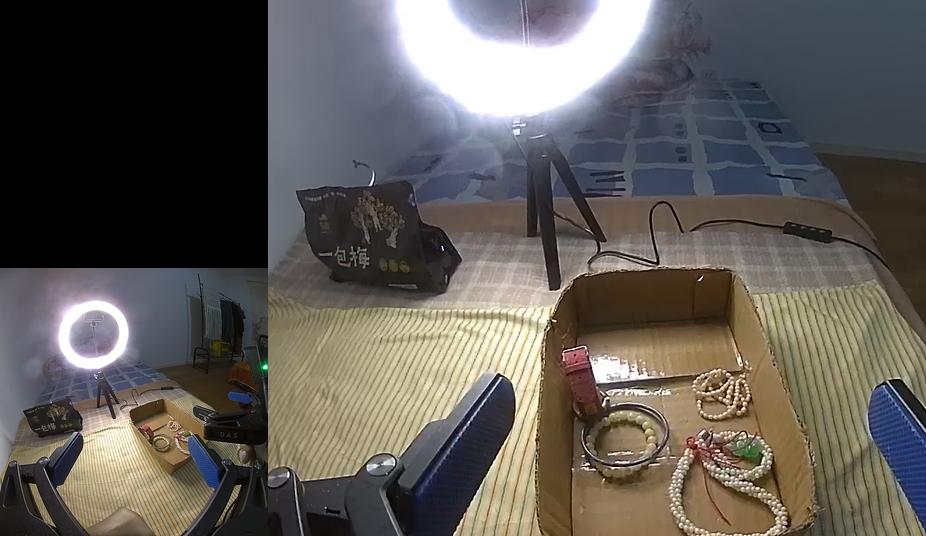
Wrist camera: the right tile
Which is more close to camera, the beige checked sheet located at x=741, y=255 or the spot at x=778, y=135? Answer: The beige checked sheet located at x=741, y=255.
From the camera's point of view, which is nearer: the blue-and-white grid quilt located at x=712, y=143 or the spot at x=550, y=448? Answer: The spot at x=550, y=448.
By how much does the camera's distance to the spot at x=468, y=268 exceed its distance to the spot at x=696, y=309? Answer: 5.4 in.
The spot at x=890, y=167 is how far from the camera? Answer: 59.7 in.
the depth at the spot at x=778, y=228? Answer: 22.4 in.
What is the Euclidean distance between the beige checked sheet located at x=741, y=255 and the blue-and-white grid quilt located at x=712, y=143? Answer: 18.6 in.
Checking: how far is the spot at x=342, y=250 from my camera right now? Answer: 20.7 in.
